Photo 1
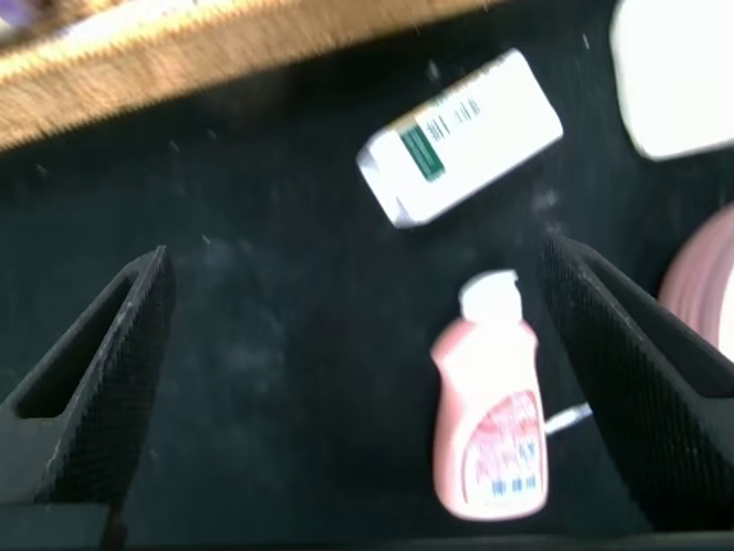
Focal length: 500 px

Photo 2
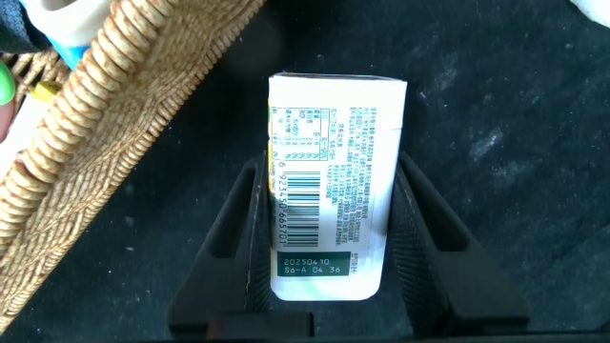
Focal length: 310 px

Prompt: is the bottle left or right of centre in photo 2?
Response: left

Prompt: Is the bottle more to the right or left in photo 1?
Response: right

